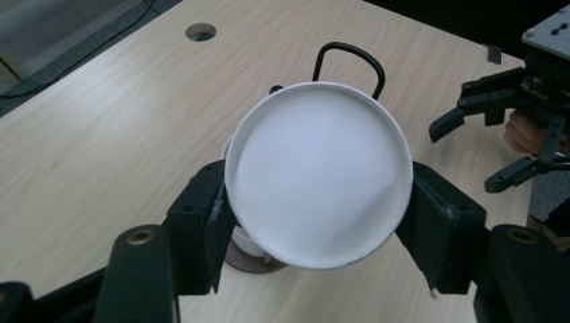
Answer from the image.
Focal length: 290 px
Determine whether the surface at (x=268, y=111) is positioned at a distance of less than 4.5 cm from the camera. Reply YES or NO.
NO.
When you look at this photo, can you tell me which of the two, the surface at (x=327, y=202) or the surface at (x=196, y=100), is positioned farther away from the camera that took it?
The surface at (x=196, y=100).
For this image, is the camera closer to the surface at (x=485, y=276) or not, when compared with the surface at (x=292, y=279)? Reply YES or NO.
YES.
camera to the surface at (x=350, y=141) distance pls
8.4 cm.
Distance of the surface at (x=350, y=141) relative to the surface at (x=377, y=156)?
0.9 cm.
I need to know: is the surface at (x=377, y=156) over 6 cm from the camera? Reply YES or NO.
YES.
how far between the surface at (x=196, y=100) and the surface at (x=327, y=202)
34.9 cm.
